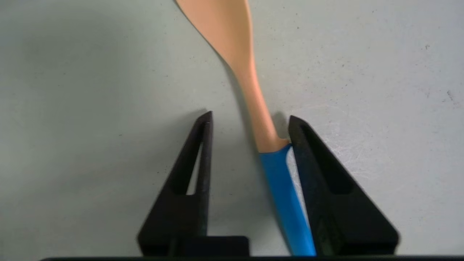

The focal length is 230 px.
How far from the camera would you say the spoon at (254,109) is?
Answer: 4.6 inches.
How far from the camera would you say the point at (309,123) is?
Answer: 4.8 inches.
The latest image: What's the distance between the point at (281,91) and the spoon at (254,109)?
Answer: 0.7 inches.
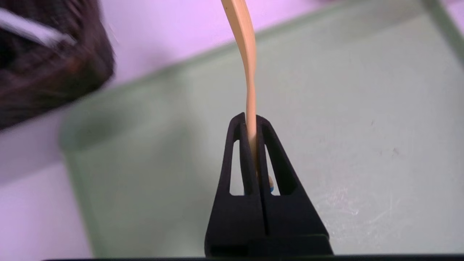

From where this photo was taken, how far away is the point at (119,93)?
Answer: 8.3 inches.
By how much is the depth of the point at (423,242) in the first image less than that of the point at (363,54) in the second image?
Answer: 3.6 inches.
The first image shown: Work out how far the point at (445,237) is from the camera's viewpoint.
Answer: 5.3 inches.
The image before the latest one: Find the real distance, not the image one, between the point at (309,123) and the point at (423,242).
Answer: 3.9 inches.
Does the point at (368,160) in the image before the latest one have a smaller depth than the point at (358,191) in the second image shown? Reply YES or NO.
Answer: YES.
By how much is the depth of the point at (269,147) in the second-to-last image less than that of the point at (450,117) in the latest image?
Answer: 3.9 inches.
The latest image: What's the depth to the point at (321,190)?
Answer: 7.9 inches.
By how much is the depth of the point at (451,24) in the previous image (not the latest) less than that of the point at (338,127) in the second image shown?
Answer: 3.4 inches.
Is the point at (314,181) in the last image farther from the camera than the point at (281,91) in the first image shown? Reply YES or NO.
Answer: YES.
